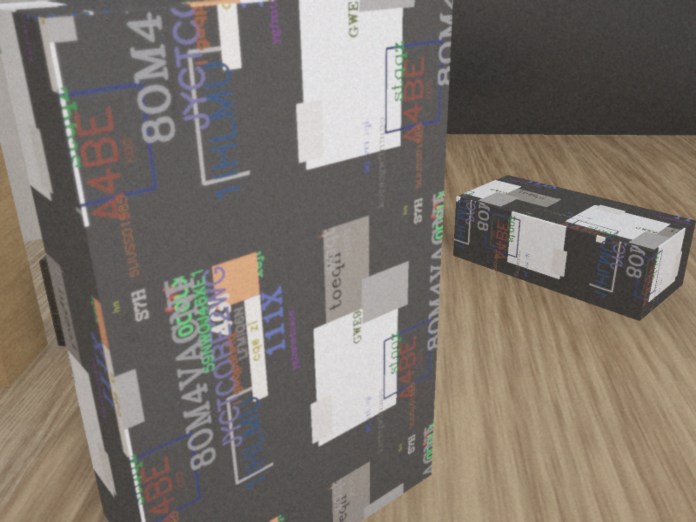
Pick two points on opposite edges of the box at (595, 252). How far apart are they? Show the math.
Physical span ≈ 21.7 cm
Opposite edges: (455, 219), (684, 274)
Span in pixels = sqrt((684 - 455)^2 + (274 - 219)^2) = 236 px
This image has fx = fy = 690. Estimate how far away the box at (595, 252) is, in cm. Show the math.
Depth = focal length * physical span / span in pixels = 690 * 21.7 / 236 = 63.4 cm
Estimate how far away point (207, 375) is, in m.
0.285
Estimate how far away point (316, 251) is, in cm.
30.2
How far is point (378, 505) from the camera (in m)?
0.396
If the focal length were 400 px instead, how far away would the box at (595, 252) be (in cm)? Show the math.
Depth = focal length * physical span / span in pixels = 400 * 21.7 / 236 = 36.8 cm
